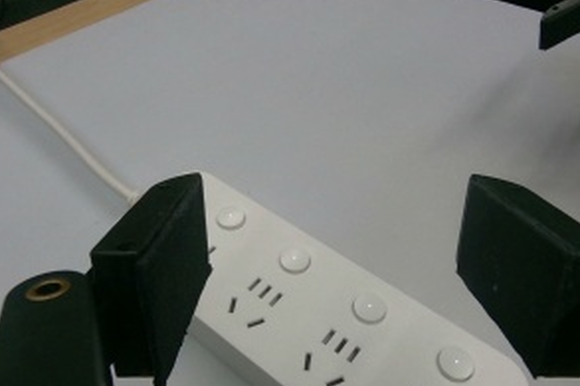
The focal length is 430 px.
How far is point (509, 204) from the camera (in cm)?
9.0
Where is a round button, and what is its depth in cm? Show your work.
Pixel: (456, 365)
Edges: (438, 364), (472, 364)
Size in the image = 472 - 438 = 34 px
Real size: about 1.4 cm
Depth = focal length * real size / size in the image = 430 * 1.4 / 34 = 17.7 cm
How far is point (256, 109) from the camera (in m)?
0.335
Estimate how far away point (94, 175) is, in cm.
28.7
